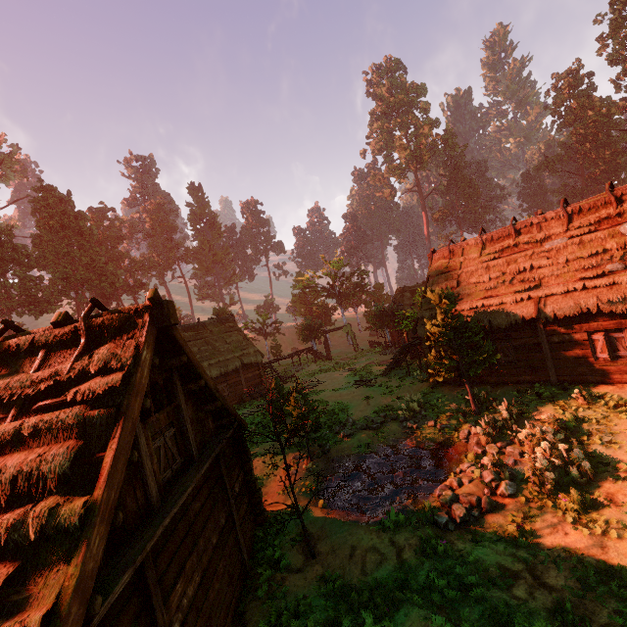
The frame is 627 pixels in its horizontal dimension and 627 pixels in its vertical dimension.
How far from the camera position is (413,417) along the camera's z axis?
642 inches

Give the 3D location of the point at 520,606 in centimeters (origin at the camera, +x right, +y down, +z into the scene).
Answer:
(398, 564, 602)

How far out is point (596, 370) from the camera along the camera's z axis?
13008mm

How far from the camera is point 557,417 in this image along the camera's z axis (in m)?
12.1

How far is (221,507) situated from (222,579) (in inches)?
58.5

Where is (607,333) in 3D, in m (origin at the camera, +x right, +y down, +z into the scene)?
(11.87, 0.81, 12.64)

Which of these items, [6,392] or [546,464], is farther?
[546,464]

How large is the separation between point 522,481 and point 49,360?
525 inches

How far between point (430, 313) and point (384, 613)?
46.1 feet

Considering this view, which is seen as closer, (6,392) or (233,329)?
(6,392)

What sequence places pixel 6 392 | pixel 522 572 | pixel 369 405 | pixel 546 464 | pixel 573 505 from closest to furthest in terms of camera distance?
pixel 6 392 → pixel 522 572 → pixel 573 505 → pixel 546 464 → pixel 369 405

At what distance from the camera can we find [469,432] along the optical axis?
13844mm

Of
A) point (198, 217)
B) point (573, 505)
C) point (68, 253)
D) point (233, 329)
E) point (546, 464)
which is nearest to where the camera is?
point (573, 505)

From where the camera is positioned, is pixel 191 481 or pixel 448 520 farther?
pixel 448 520

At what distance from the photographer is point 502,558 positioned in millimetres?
7320

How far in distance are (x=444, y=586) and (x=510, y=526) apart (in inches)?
98.5

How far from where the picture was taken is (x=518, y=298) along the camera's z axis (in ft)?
48.1

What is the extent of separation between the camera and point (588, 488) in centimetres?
895

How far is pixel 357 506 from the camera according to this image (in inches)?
455

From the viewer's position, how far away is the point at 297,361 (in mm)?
41688

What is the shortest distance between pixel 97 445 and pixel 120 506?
4.28 ft

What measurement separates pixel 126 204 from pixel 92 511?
7751cm

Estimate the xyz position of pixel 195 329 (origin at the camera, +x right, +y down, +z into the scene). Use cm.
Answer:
(-1090, 149, 2895)
